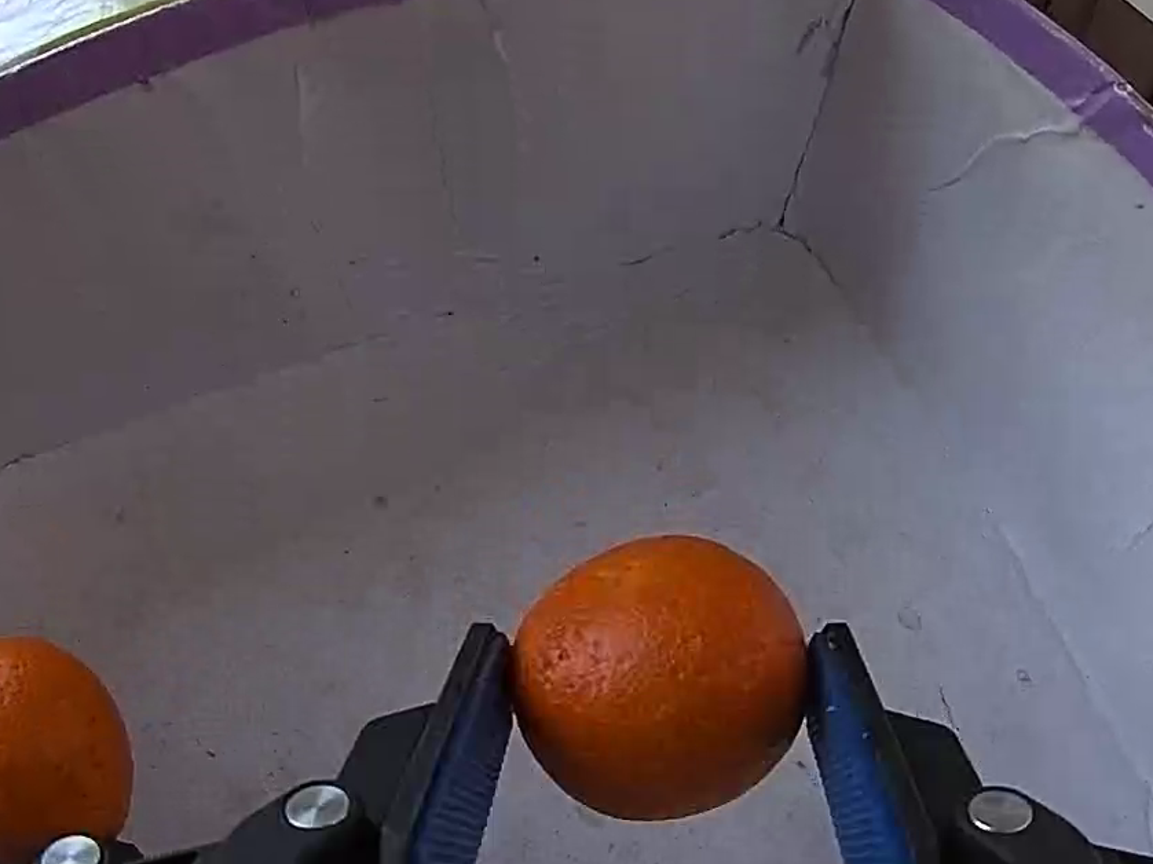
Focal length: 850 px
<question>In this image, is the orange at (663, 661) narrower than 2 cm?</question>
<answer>No</answer>
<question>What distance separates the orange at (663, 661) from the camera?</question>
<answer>10.6 cm</answer>
